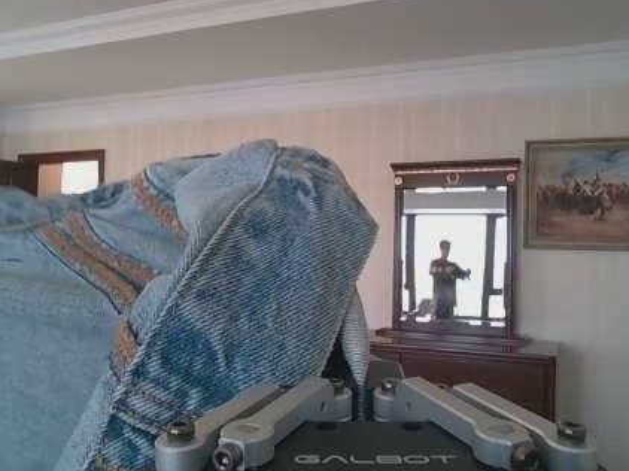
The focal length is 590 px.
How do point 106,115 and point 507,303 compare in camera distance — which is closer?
point 507,303

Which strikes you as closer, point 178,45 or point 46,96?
point 178,45

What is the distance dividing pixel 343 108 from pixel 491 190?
1107 mm

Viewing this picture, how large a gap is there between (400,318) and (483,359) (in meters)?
0.75

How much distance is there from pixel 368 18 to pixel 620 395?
242.0cm

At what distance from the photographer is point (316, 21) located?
2.98 meters

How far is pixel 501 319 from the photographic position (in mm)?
3352

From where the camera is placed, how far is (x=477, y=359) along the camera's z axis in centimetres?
293.1

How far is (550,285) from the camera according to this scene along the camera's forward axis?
328.5 cm

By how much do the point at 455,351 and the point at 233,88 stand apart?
2417 millimetres

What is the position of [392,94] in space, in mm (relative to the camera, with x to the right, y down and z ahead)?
(497, -894, 3690)

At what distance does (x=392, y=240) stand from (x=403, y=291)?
32.1 centimetres

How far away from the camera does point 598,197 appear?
3187 mm

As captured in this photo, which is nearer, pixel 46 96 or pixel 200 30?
pixel 200 30

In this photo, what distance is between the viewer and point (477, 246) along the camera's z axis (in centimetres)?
342.6

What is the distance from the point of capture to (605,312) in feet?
10.39

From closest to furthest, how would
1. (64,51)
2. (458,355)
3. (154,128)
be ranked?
(458,355), (64,51), (154,128)

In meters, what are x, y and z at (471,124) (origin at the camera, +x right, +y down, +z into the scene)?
(0.947, -0.669, 3.489)

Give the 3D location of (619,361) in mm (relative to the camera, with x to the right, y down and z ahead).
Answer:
(1667, 689, 3135)

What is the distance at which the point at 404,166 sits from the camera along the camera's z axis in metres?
3.57

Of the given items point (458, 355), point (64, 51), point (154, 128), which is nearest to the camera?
point (458, 355)

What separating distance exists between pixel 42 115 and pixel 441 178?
11.323ft

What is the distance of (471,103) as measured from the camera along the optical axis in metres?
3.49
